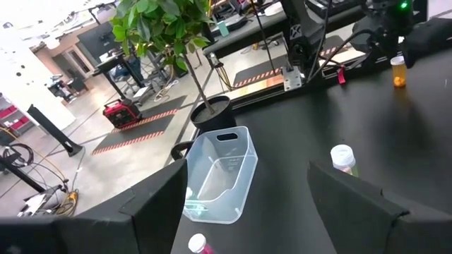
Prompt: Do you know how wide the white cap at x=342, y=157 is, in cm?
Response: 3.1 cm

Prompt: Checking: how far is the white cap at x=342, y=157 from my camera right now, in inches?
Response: 14.1 in

